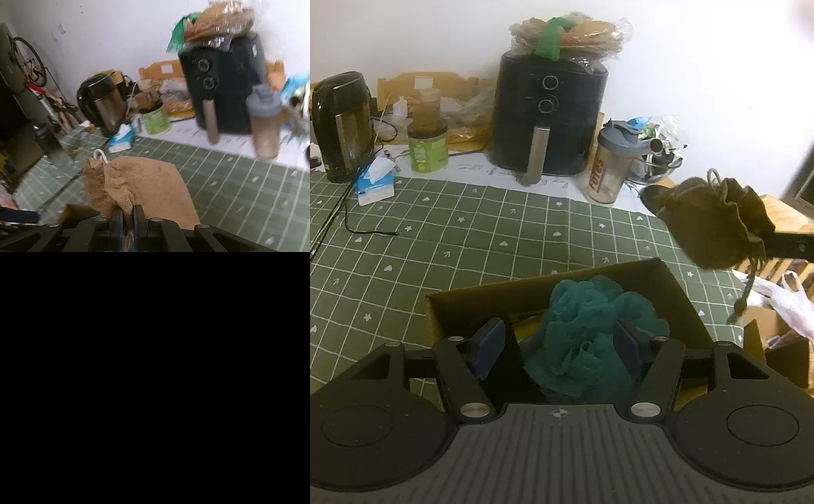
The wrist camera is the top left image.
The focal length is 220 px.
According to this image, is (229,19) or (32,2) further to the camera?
(32,2)

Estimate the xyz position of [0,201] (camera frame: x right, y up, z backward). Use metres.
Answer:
(-1.221, -0.566, -1.318)

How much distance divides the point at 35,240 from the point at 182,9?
100.1 centimetres

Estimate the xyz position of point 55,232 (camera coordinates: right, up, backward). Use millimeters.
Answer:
(-42, -45, -77)

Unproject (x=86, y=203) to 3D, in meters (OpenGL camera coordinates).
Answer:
(-0.201, -0.226, -0.589)

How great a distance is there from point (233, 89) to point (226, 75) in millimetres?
42

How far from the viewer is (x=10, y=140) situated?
3.738 metres

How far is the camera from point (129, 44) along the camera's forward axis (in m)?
1.213

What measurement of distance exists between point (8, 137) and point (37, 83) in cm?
251.1

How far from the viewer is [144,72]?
46.51 inches

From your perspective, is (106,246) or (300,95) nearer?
(106,246)

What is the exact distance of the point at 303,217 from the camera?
0.334 m

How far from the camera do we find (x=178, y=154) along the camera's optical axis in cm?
64.9

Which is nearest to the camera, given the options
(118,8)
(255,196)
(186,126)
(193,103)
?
(255,196)

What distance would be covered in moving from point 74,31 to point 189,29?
1306 millimetres

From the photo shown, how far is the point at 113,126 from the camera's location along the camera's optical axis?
88.7 centimetres

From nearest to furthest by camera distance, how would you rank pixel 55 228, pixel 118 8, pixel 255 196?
pixel 55 228 → pixel 255 196 → pixel 118 8

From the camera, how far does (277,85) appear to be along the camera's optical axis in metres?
0.654

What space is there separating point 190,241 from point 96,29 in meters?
1.459

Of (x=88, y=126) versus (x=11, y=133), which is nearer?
(x=88, y=126)

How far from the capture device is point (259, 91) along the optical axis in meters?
0.424

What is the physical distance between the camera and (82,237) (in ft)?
0.249

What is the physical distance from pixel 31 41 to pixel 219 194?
96.91 inches
